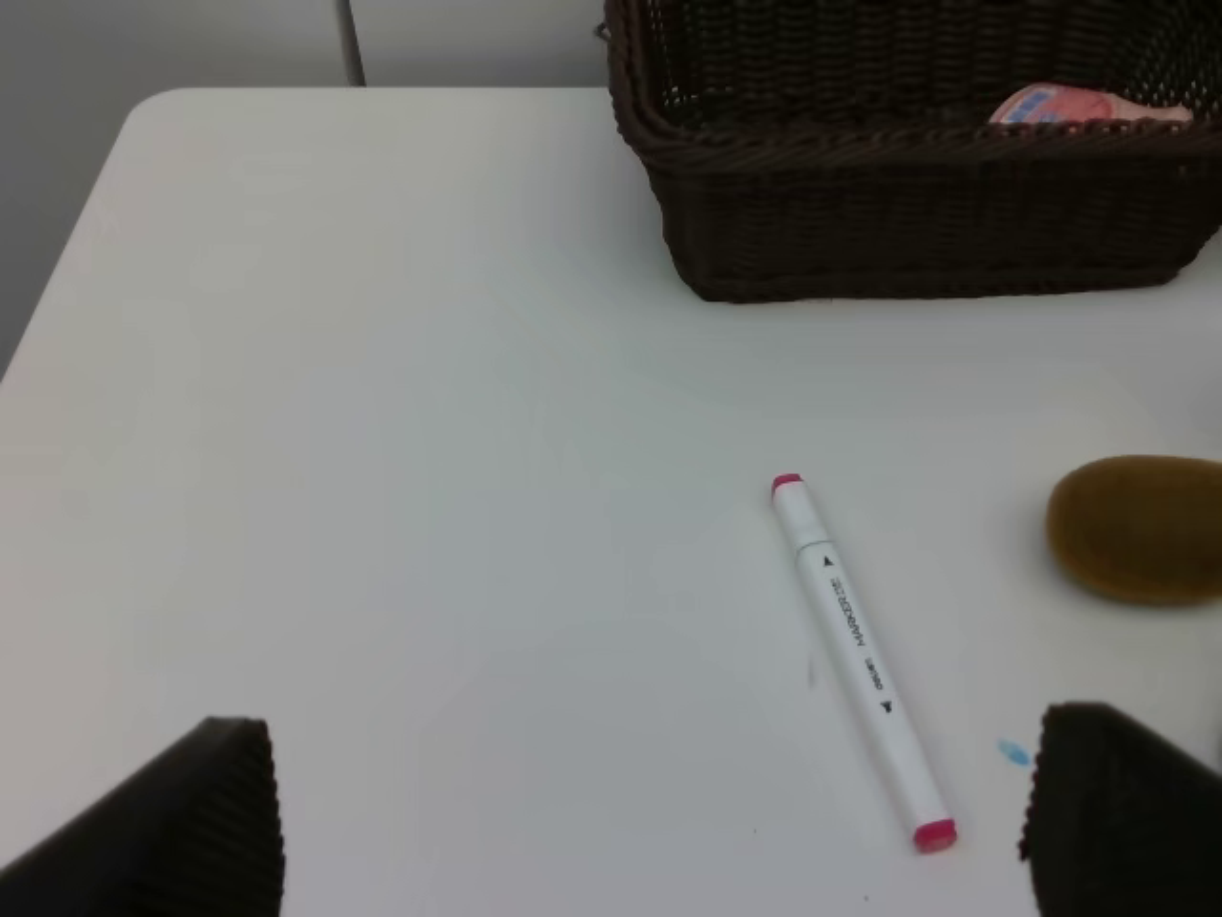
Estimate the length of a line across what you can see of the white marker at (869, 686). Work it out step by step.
True size ≈ 15.3 cm
Edge pixels: (779, 478), (940, 850)
Size in pixels = √((940 - 779)² + (850 - 478)²) = 405 px
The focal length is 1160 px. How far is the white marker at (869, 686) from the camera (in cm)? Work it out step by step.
Depth = focal length × true size / size in pixels = 1160 × 15.3 / 405 = 43.8 cm
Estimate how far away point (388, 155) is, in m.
0.639
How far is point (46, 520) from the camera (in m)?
0.466
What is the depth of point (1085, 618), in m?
0.432
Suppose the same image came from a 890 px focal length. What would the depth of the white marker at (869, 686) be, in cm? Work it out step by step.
Depth = focal length × true size / size in pixels = 890 × 15.3 / 405 = 33.6 cm
